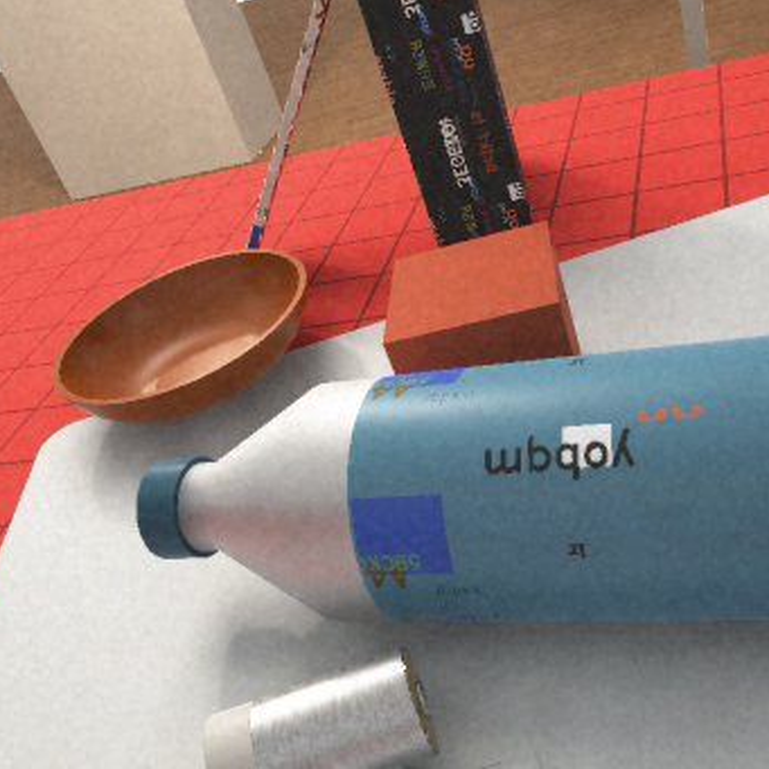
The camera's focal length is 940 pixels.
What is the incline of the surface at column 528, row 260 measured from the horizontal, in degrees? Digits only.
0
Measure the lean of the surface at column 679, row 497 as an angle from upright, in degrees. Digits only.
36
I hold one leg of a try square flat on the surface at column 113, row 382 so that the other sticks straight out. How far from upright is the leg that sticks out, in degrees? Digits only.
38
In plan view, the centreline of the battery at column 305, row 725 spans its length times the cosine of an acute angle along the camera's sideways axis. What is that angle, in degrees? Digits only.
9
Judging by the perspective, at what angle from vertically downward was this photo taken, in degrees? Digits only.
58
